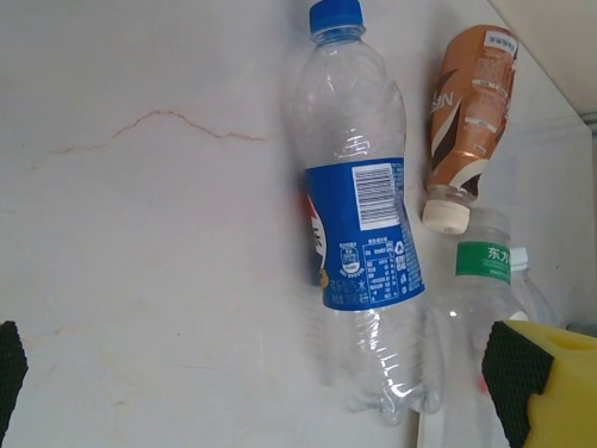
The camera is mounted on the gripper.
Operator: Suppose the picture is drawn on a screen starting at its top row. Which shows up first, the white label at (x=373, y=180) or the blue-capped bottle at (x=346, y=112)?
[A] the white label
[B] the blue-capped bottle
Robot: [B]
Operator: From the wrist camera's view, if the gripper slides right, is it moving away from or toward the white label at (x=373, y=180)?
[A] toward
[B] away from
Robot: [A]
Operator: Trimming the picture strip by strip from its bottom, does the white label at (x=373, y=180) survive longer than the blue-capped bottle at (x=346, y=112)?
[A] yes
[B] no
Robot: [B]
